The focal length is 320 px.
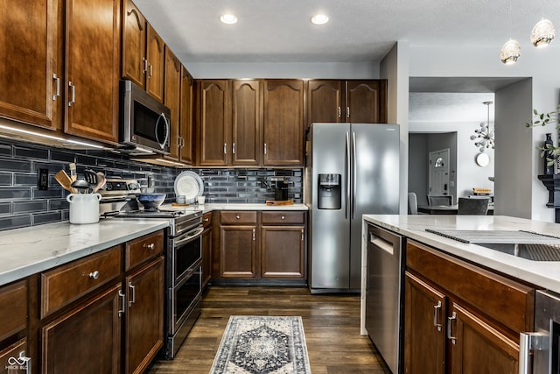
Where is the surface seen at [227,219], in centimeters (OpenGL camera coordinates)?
(-56, -35, -346)

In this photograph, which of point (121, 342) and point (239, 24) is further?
point (239, 24)

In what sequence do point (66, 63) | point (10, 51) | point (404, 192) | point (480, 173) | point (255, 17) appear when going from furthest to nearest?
1. point (480, 173)
2. point (404, 192)
3. point (255, 17)
4. point (66, 63)
5. point (10, 51)

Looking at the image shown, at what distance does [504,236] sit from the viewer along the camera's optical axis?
1381 millimetres

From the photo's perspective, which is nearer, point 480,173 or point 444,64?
point 444,64

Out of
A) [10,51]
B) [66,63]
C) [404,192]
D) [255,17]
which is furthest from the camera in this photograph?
[404,192]

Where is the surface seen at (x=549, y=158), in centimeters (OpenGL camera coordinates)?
(280, 30, -334)

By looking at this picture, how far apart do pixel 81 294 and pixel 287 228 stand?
2.41 meters

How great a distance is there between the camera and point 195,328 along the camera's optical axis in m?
2.49

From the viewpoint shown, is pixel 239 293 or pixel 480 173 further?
pixel 480 173

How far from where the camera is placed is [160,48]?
8.70ft

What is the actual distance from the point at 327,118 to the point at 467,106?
13.8ft

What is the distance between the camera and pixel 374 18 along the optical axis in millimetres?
2859

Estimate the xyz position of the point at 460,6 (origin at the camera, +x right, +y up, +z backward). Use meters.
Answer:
(1.48, 1.48, -2.63)

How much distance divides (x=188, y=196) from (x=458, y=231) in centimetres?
276

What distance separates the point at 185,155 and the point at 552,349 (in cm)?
321

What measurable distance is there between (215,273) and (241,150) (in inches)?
55.5

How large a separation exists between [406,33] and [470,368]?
9.90 ft

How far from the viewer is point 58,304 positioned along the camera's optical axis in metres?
1.04

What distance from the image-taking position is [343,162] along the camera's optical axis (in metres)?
3.22

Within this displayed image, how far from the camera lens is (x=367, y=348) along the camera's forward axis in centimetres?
219

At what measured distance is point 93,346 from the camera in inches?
50.1

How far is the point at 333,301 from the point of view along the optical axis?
3.08 metres
